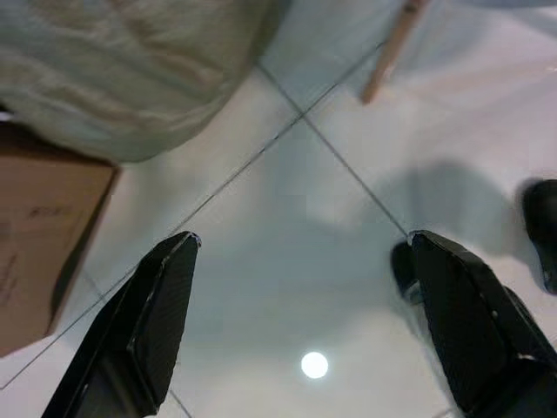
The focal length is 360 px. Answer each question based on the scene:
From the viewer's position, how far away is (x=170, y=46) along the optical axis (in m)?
0.446

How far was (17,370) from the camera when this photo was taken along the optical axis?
33.09 inches

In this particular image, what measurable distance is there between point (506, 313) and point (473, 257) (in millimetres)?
18

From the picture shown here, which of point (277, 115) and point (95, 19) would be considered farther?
point (277, 115)

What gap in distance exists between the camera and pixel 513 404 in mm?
68

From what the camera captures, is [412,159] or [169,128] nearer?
[169,128]

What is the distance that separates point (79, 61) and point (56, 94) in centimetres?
6.2

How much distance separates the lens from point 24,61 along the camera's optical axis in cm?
43.0

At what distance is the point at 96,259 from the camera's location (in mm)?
804

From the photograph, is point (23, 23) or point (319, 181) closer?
point (23, 23)

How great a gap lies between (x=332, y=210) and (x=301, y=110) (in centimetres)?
20.1

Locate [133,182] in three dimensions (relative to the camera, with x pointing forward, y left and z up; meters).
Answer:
(0.781, 0.326, 0.056)

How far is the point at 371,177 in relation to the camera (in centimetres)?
64.9

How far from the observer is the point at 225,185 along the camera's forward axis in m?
0.723

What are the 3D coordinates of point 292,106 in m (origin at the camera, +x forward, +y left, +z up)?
(0.685, -0.023, 0.195)

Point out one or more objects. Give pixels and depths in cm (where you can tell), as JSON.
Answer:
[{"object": "brown cardboard box", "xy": [39, 236]}, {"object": "wooden chair leg", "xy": [392, 52], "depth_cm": 52.3}]

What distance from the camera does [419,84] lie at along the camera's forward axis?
630mm

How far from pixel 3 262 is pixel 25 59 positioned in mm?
364
